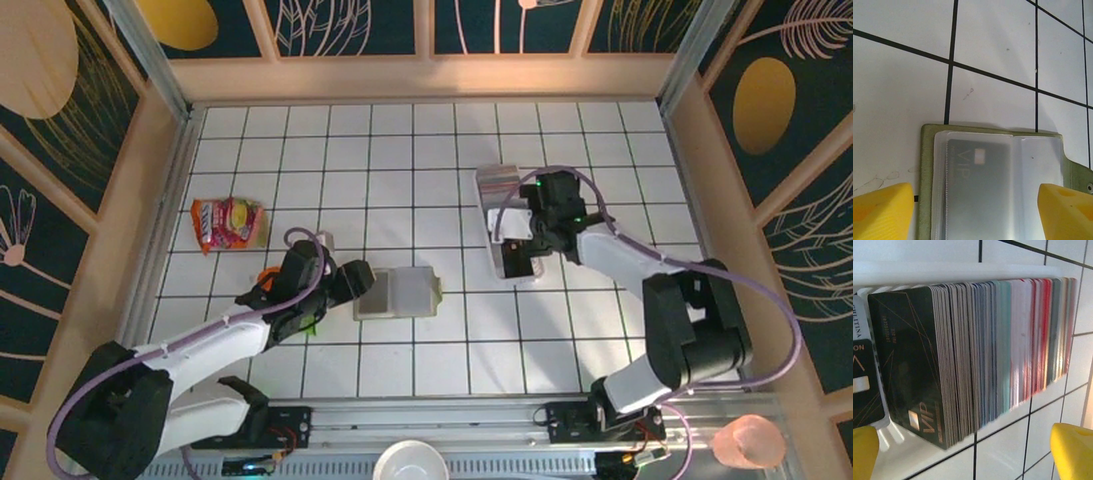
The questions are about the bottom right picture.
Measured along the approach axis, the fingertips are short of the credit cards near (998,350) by 1.5 in.
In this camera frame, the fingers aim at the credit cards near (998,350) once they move up.
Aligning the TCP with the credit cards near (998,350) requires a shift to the right.
